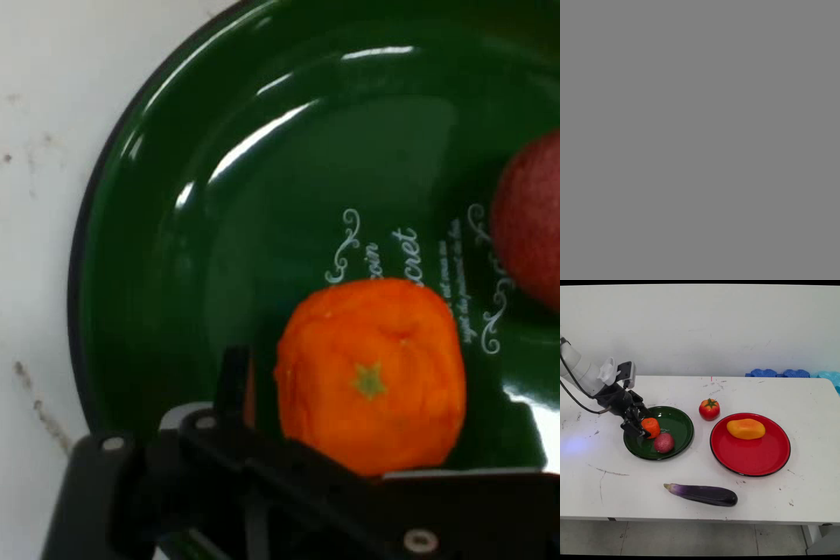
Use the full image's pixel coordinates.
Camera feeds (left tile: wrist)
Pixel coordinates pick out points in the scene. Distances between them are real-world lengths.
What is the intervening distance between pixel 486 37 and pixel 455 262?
0.255ft

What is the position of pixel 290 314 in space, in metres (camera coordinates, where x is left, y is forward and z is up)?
(-0.004, 0.232, -0.011)

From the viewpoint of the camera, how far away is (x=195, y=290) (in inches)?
9.23

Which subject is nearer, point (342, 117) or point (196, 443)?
point (196, 443)

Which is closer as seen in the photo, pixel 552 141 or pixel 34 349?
pixel 552 141

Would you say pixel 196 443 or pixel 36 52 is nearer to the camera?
pixel 196 443

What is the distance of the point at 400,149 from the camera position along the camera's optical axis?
0.789ft

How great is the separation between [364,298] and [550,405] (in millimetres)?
80

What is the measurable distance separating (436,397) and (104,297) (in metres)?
0.11

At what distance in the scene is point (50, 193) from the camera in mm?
252

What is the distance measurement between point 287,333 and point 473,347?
0.227ft

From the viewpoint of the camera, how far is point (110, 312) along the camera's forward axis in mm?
226

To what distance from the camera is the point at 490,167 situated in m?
0.24

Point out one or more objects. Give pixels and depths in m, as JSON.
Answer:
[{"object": "green plate", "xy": [164, 245], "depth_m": 0.235}, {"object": "orange fruit", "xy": [372, 376], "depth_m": 0.178}]

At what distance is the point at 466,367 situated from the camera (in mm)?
226

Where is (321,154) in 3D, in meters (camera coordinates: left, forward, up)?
(-0.014, 0.242, 0.043)

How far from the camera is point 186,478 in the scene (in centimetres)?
12.7

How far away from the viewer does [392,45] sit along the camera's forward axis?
0.24m
